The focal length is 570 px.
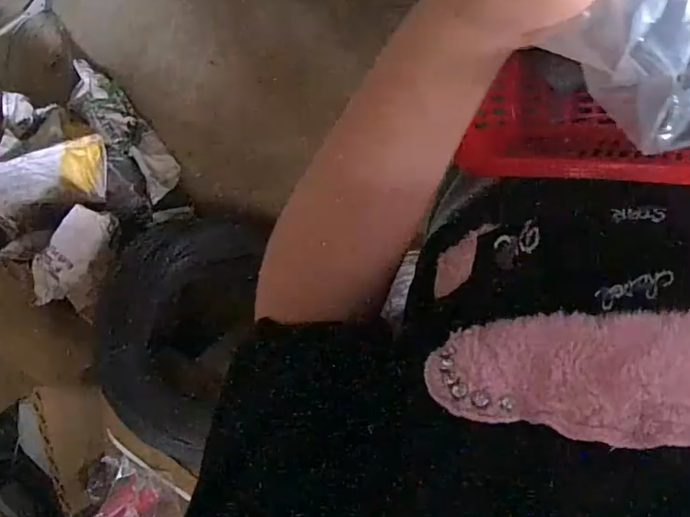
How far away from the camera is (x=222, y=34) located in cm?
110.7

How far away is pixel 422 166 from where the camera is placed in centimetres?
26.9

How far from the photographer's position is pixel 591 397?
189 millimetres

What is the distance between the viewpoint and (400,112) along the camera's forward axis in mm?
249

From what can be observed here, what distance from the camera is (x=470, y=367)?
0.213 meters

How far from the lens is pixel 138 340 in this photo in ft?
3.311

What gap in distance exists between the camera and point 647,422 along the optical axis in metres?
0.176

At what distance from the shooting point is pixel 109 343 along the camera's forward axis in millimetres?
1042

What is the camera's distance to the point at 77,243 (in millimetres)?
1033
